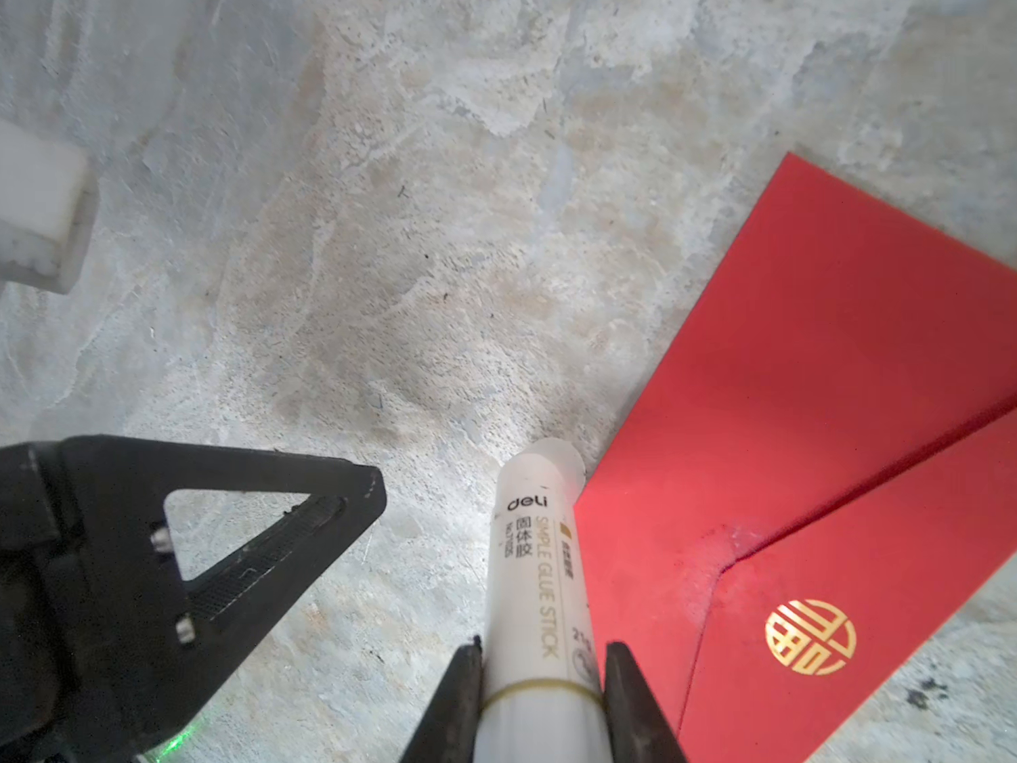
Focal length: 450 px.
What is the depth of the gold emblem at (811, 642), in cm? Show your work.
Real span ~ 2.4 cm
Opposite edges: (811, 600), (811, 674)
Span in pixels = 674 - 600 = 74 px
Distance = focal length * real span / span in pixels = 450 * 2.4 / 74 = 14.6 cm
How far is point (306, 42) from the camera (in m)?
0.182
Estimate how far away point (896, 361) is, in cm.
13.1
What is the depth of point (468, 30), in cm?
16.0
